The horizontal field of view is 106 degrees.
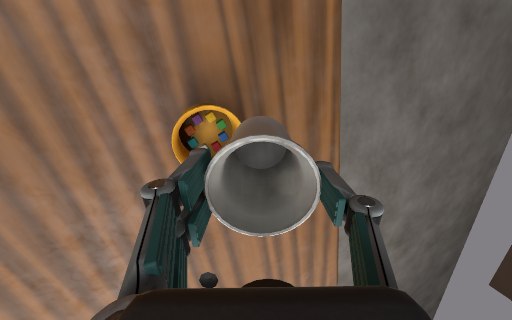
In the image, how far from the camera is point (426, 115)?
175.7cm

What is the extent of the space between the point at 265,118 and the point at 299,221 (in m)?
0.10

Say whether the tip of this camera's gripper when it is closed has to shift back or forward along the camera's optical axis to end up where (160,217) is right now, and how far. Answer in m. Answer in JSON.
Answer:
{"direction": "back", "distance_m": 0.062}

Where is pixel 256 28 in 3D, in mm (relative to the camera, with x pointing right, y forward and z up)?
(1, 300, 205)

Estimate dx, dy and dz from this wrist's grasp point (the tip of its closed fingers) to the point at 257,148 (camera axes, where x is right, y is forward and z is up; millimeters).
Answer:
(-3, 76, 29)

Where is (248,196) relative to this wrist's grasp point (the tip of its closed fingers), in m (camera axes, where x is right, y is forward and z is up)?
(-0.011, 0.036, -0.015)

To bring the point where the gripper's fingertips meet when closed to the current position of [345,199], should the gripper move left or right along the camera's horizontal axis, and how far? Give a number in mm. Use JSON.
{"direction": "right", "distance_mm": 41}

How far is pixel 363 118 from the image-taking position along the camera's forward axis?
1532 millimetres

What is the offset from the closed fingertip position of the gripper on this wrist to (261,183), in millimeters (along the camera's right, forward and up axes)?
(1, 58, -7)

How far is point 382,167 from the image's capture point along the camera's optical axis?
71.87 inches

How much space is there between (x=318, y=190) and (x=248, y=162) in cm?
10.5

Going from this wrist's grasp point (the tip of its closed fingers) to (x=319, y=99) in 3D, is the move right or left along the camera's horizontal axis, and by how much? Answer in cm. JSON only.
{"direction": "right", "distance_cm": 12.1}

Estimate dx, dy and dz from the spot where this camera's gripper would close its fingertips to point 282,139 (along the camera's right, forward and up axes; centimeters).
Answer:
(1.0, -2.2, 2.8)

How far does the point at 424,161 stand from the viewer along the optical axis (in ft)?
6.58

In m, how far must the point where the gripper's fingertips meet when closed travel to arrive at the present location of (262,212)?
0.03

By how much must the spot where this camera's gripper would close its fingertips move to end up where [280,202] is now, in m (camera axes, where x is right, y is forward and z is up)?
(0.015, 0.024, -0.018)

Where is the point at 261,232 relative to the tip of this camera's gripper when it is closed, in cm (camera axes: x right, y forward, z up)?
(-0.1, 0.8, -3.6)

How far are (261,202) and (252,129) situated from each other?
0.06 metres

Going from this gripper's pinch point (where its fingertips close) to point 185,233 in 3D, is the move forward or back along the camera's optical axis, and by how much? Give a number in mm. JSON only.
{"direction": "back", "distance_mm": 29}

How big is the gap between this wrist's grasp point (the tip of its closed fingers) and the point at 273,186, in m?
0.05
